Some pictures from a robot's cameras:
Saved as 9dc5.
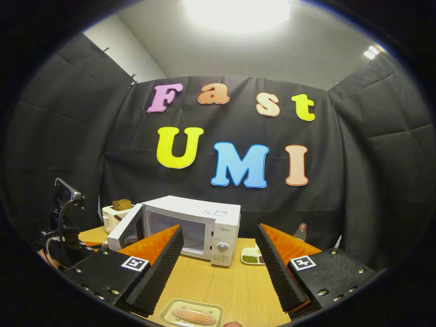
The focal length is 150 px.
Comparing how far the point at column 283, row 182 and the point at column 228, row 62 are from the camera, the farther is the point at column 228, row 62.
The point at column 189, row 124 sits 95.9 cm from the camera.
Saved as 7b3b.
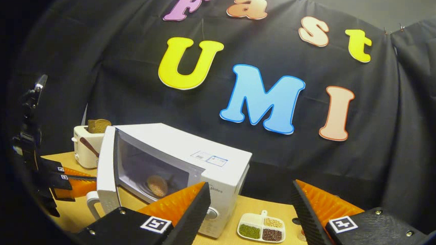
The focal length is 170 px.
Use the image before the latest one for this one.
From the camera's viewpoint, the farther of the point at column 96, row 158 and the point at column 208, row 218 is the point at column 96, row 158.
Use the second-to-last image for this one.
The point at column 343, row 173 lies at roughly 71.0 cm from the camera.
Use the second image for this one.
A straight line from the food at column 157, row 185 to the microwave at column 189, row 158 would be 21.6 cm long.
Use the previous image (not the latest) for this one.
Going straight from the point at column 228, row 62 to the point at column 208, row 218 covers 251.8 cm.
